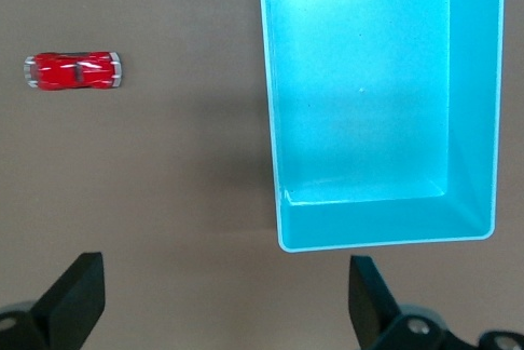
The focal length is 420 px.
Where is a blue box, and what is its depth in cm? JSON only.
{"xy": [383, 34], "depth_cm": 51.7}
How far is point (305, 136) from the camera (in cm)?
54.4
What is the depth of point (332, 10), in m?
0.513
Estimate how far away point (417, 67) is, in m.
0.524
